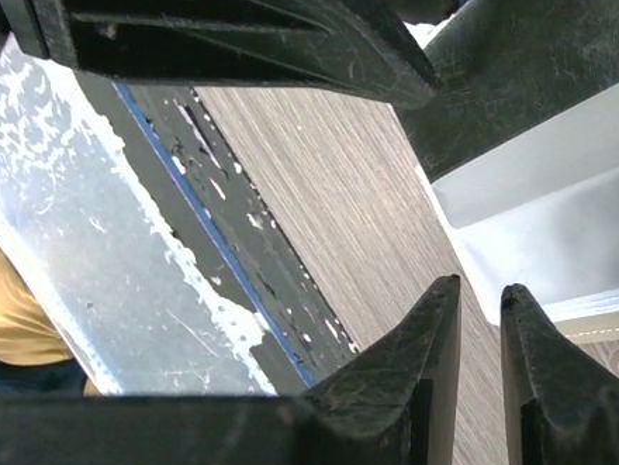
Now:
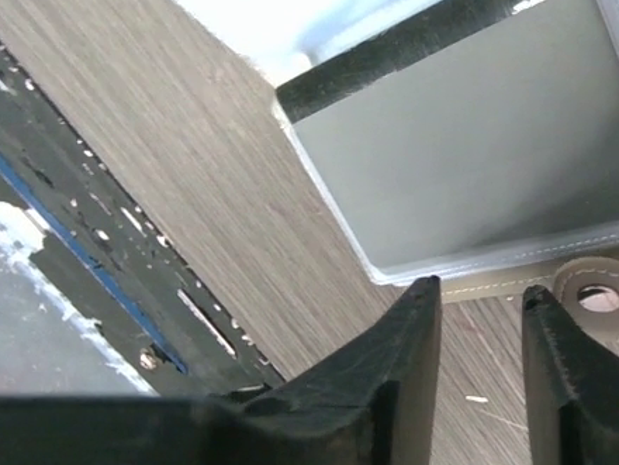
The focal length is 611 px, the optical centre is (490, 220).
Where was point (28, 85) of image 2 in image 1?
[273, 224]
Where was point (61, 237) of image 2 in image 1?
[276, 336]
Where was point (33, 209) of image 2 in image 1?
[259, 312]
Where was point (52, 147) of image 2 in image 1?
[281, 268]
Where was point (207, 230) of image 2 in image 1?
hidden
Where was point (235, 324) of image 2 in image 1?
hidden
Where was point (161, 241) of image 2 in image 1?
[351, 348]
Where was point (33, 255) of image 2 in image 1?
[252, 347]
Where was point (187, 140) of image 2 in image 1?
[381, 273]
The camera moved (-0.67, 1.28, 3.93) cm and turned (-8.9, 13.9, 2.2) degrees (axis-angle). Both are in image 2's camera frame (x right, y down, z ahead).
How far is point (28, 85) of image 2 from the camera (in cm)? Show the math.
Same point in image 1: (273, 224)
Lens distortion: too large to triangulate
Depth by eye ~ 21.4 cm
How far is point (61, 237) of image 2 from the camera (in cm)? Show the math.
Same point in image 1: (276, 336)
Lens distortion: too large to triangulate
Depth by eye ~ 26.3 cm
